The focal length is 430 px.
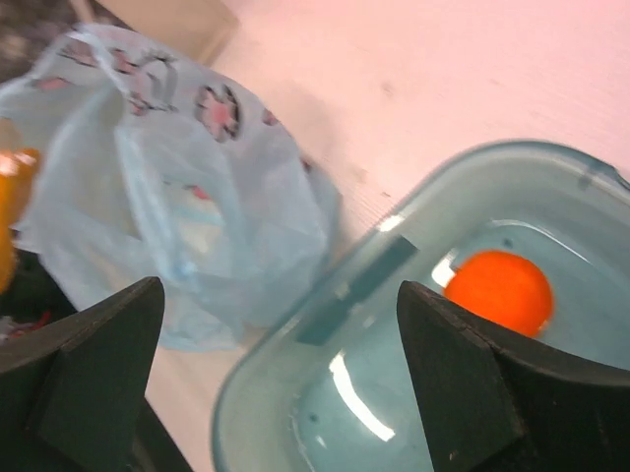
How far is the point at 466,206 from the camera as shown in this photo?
35.5 cm

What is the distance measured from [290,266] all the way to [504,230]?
18.6 cm

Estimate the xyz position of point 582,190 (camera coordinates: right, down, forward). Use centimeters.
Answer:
(18.1, -3.1, 29.9)

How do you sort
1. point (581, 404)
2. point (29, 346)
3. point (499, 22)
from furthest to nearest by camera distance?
1. point (499, 22)
2. point (29, 346)
3. point (581, 404)

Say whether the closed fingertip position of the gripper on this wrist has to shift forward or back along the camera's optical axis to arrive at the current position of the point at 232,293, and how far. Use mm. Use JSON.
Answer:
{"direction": "forward", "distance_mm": 164}

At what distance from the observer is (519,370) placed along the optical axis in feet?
0.25

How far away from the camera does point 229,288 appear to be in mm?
311

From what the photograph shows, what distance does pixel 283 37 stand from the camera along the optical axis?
1.724ft

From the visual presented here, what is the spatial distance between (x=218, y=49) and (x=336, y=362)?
0.43 meters

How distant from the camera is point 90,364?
0.09 metres

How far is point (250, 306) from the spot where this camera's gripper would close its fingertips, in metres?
0.19

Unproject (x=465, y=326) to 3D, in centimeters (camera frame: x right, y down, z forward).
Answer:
(3.4, 2.1, 10.0)

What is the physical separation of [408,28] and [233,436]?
437 millimetres

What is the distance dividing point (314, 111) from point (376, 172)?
0.11 m

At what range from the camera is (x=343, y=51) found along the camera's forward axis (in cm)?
48.5

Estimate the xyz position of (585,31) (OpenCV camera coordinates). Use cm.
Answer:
(23.8, -18.0, 38.8)

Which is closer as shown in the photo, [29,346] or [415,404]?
[29,346]

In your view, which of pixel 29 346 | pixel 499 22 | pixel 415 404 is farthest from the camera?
pixel 499 22

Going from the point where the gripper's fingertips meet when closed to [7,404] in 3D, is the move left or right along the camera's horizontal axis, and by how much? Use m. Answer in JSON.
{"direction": "left", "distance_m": 0.034}

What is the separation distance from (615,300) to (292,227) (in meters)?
0.26

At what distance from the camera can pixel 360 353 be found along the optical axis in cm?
40.1

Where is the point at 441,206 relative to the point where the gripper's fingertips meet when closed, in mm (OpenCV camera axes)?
(111, -41, 191)

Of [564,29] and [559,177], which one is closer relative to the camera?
[559,177]

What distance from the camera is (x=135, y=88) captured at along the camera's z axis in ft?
1.03

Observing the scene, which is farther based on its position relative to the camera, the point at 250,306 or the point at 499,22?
the point at 499,22

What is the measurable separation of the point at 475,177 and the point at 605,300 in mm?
139

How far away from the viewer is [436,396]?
0.11 m
